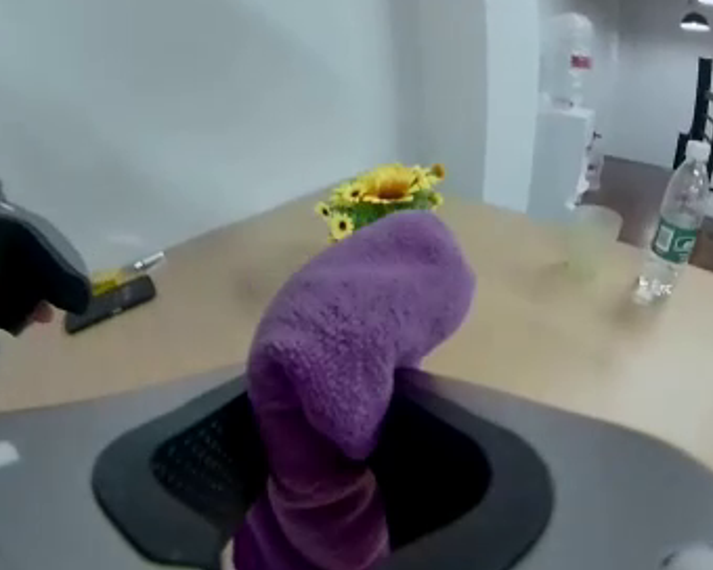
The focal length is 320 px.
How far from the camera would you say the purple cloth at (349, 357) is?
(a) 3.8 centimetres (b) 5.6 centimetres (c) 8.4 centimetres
c
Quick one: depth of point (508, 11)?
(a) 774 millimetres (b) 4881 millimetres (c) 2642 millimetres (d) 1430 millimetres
a
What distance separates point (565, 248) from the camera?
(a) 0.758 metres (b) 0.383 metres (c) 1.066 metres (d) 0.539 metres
d
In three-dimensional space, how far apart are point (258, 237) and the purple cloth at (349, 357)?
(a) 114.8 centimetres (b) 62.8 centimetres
b
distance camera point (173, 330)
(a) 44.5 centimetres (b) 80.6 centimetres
a
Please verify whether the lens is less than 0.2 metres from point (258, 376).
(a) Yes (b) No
a
